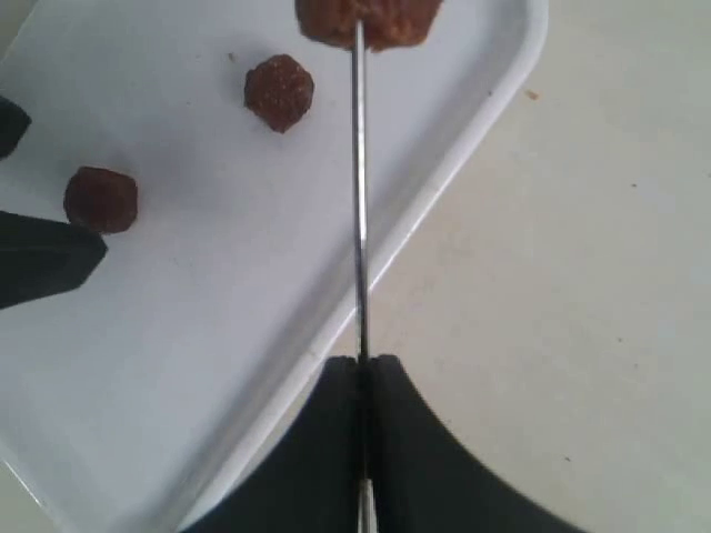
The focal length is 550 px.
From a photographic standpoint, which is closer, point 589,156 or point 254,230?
point 589,156

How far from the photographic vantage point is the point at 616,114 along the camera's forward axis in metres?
0.171

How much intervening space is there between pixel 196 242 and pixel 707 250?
0.556 ft

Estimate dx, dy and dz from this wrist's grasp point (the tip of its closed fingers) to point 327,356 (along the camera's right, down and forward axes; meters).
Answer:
(-0.011, 0.005, 0.069)

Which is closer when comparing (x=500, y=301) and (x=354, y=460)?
(x=354, y=460)

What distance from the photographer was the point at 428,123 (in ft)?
0.612

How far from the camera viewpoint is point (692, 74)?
16.6cm

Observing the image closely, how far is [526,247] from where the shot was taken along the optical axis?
6.89 inches

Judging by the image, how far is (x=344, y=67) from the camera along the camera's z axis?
19.7 cm

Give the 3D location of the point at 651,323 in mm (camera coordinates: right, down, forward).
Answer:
(88, 23, 163)

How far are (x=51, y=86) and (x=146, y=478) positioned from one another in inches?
6.54

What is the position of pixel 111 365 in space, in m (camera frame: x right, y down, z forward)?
(-0.094, 0.047, 0.215)

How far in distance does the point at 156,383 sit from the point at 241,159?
0.297 feet

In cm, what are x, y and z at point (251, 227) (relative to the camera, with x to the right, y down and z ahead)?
(-3.8, -0.6, 20.2)

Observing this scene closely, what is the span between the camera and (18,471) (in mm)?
223

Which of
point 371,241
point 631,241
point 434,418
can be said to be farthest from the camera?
point 371,241

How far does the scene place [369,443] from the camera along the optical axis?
4.27 inches

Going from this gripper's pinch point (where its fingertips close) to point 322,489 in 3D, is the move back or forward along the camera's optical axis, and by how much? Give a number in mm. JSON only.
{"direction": "back", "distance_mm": 50}

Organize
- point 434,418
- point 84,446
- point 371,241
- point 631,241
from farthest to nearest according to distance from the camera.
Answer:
point 84,446 → point 371,241 → point 631,241 → point 434,418

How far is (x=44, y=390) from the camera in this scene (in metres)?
0.223

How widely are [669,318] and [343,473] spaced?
12.9 centimetres

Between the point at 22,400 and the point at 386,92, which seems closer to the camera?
the point at 386,92

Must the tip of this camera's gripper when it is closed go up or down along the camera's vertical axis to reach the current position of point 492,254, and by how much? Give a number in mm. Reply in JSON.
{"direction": "up", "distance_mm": 30}

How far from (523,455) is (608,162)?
0.309 feet

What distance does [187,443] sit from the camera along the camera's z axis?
0.202m

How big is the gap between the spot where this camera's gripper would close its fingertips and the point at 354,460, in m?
0.029

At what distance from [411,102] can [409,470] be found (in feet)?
0.461
